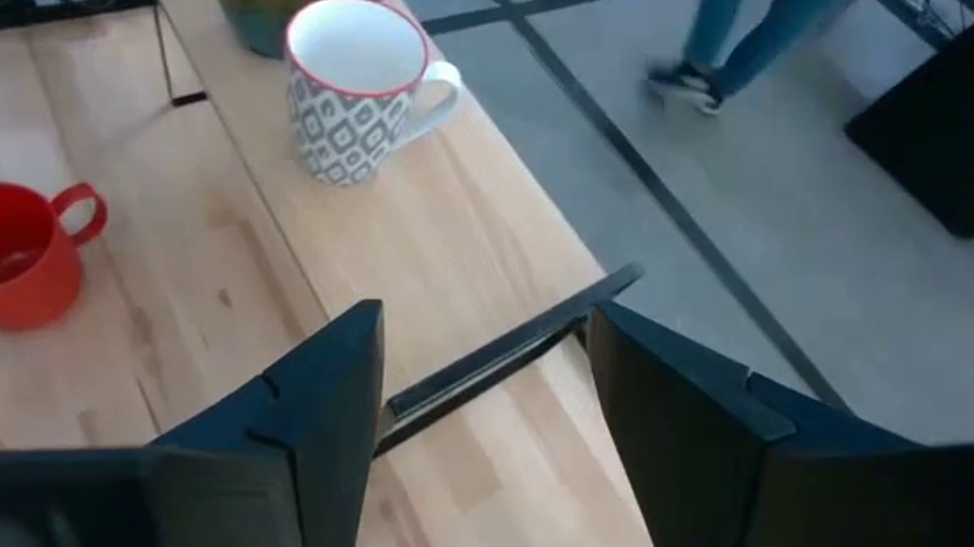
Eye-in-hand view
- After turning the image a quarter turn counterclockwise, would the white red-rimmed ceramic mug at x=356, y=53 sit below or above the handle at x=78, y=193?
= above
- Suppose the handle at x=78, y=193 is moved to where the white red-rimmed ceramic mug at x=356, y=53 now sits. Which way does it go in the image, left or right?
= right
